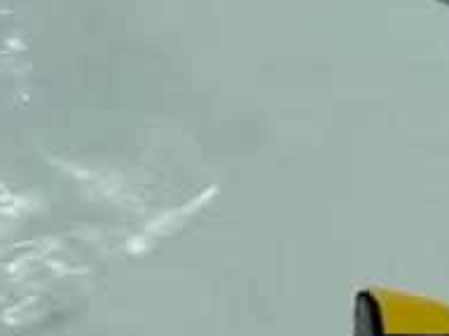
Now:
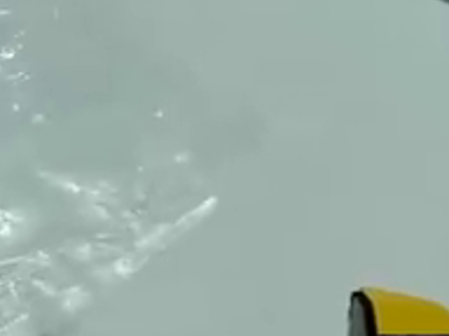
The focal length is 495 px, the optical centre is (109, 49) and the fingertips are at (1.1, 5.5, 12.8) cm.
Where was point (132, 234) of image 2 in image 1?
[139, 219]
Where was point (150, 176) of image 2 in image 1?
[156, 163]
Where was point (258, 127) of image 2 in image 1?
[258, 128]
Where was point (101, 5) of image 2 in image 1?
[105, 4]
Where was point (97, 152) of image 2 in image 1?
[103, 142]
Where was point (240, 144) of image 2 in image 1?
[240, 144]
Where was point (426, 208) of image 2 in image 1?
[422, 200]
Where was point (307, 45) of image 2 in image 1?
[307, 43]
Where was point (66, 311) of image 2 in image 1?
[77, 290]
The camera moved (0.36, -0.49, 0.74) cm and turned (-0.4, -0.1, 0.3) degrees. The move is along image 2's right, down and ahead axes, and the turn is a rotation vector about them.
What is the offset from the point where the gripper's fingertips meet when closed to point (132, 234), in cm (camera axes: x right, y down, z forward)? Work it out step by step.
Match in image 1: (139, 219)
Lens distortion: too large to triangulate
Estimated depth ~ 18.6 cm
Right of the camera ~ 0.9 cm
Down from the camera ~ 7.3 cm
Offset = (right, down, depth) - fingertips = (0.9, 7.3, 18.6) - (1.1, 5.5, 12.8) = (-0.2, 1.8, 5.8) cm
Between the fingers? no
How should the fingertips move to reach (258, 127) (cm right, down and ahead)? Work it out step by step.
Match in image 1: (258, 128)
Lens distortion: small
Without the rotation = (258, 128) rotated by (0.4, 0.1, -0.3) degrees = (259, 124)
Parallax in y = 124 - 127 = -3 px, too small to triangulate
Estimated depth ~ 24.1 cm
Right of the camera ~ 7.5 cm
Down from the camera ~ 4.0 cm
Offset = (right, down, depth) - fingertips = (7.5, 4.0, 24.1) - (1.1, 5.5, 12.8) = (6.4, -1.5, 11.3) cm
Between the fingers? no
